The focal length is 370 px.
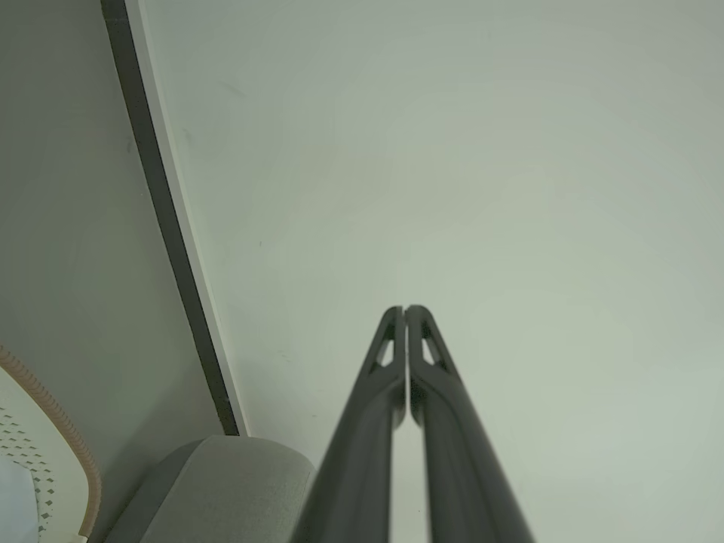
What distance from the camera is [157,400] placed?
76.4 centimetres

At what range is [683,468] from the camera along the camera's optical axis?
90.0 centimetres

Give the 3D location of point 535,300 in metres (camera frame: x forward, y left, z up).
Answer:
(0.748, -0.371, -0.062)

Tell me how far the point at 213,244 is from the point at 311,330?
0.275 m

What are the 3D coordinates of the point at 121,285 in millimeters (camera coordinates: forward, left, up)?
(673, 419, -25)

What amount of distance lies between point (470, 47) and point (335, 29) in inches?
8.40

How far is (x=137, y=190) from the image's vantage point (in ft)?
2.334

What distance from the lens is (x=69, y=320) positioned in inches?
22.42

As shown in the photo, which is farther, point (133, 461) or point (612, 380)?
point (612, 380)

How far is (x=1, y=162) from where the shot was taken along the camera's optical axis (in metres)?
0.475

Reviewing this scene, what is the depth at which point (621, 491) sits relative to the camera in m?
0.965

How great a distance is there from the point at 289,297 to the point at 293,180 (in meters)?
0.254

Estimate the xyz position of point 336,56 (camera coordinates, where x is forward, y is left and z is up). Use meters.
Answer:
(0.607, 0.039, 0.346)

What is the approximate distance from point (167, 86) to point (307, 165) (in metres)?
0.265

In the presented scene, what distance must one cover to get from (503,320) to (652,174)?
0.391m

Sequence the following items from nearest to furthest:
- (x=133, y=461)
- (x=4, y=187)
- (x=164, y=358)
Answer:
(x=4, y=187) < (x=133, y=461) < (x=164, y=358)

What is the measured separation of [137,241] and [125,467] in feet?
1.357

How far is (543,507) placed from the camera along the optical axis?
1.034m

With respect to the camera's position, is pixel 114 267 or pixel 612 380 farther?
pixel 612 380

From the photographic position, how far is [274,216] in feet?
2.419

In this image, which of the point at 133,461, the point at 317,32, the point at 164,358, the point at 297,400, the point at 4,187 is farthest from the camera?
the point at 297,400

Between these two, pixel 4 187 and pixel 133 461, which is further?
pixel 133 461

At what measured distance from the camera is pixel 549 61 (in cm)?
56.7
